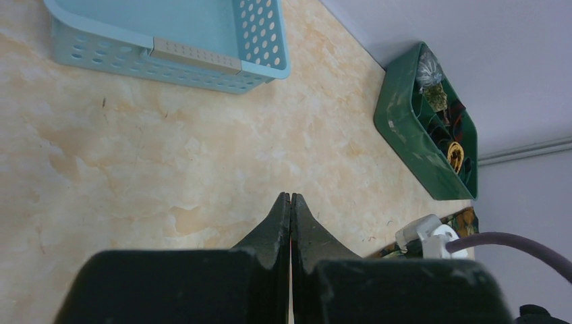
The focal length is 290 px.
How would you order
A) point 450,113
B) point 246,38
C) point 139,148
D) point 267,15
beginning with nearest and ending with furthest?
point 139,148
point 267,15
point 246,38
point 450,113

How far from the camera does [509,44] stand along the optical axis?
0.575 meters

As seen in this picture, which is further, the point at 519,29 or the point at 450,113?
the point at 450,113

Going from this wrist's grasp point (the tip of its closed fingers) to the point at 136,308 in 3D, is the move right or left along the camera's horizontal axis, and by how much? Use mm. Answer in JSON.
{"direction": "left", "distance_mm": 16}

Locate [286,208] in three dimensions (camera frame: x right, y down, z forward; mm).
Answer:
(-2, 19, 119)

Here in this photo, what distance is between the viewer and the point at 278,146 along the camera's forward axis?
0.395 meters

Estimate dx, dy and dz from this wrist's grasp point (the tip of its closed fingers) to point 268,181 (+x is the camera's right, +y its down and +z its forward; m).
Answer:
(-0.028, 0.005, 0.222)

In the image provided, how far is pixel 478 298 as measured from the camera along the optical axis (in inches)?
1.19

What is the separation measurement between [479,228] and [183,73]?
3.024 ft

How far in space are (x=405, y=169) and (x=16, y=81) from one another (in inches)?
24.02

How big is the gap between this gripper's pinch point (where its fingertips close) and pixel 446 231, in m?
0.167

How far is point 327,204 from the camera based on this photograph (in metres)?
0.434

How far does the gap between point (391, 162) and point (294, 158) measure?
26.7 centimetres

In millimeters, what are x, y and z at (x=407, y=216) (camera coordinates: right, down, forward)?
(234, 109, 583)

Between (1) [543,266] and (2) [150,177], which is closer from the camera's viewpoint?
(2) [150,177]

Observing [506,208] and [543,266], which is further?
[506,208]

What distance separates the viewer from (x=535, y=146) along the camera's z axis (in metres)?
0.819

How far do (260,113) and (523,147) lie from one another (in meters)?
0.851

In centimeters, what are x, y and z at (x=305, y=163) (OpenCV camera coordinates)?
(2.2, 0.2, 42.3)

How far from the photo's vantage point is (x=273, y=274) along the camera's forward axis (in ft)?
0.135

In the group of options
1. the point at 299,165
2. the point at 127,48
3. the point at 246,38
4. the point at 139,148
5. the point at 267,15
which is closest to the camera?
the point at 127,48

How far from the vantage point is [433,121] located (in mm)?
621

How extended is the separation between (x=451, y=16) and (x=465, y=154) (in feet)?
1.042

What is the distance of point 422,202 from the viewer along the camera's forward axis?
640 mm

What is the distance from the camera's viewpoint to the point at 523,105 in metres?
0.707

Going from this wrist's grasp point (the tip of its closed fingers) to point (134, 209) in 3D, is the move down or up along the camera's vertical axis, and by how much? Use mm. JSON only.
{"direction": "down", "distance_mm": 24}

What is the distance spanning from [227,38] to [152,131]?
16.7 cm
